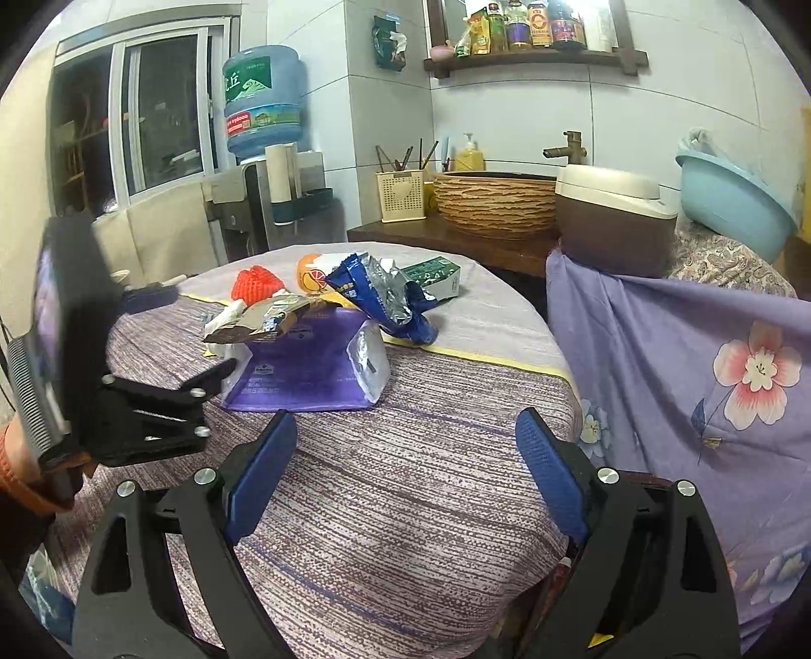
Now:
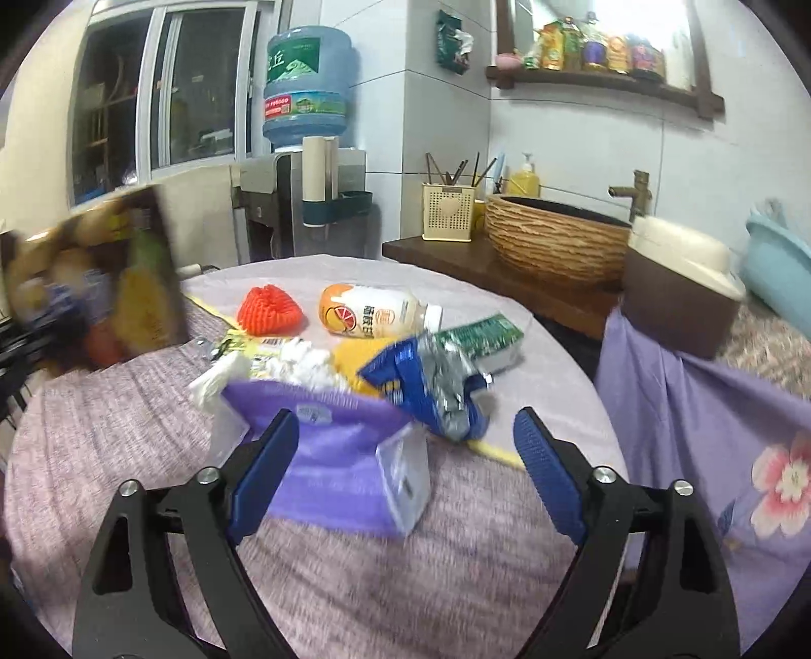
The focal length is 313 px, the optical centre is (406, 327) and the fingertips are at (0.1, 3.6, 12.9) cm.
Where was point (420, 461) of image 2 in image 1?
[378, 346]
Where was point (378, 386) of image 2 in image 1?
[338, 288]
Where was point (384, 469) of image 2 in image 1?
[353, 358]
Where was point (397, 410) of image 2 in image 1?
[358, 313]
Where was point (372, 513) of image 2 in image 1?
[347, 395]
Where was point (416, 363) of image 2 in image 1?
[361, 267]
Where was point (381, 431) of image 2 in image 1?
[349, 335]
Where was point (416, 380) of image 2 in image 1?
[364, 281]
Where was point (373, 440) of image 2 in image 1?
[344, 344]
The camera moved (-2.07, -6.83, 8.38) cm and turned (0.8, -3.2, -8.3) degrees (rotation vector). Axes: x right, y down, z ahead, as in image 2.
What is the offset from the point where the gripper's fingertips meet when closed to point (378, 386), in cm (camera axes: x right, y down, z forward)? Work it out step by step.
In image 1: (338, 288)
Lens distortion: small
Without the rotation = (338, 288) rotated by (-0.8, 3.2, 8.3) degrees = (362, 285)
Disparity in y = 285 - 386 = -101 px
Pixels from centre = 285 - 327 = -42 px
Depth = (focal length * move down - pixels from centre * move ahead) / disparity = (313 * (-6.83) - (-42) * 8.38) / (-101) = (-2137.79 - (-351.96)) / (-101) = -1785.83 / (-101) = 17.7 cm
Right of the camera = (x - centre x) * depth / focal length = (378 - 406) * 17.7 / 313 = -1.6 cm
Down from the camera = (y - centre y) * depth / focal length = (386 - 327) * 17.7 / 313 = 3.3 cm
Offset = (right, down, depth) - fingertips = (-1.6, 3.3, 17.7) - (0.1, 3.6, 12.9) = (-1.7, -0.3, 4.8) cm
Would the fingertips close on that exact spot? no
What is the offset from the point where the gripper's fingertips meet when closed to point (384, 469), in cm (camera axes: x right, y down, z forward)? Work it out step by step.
In image 1: (353, 358)
Lens distortion: too large to triangulate
Depth by eye ≈ 19.1 cm
Right of the camera ≈ -1.4 cm
Down from the camera ≈ 9.3 cm
Offset = (right, down, depth) - fingertips = (-1.4, 9.3, 19.1) - (0.1, 3.6, 12.9) = (-1.5, 5.7, 6.2) cm
Would the fingertips close on that exact spot? no
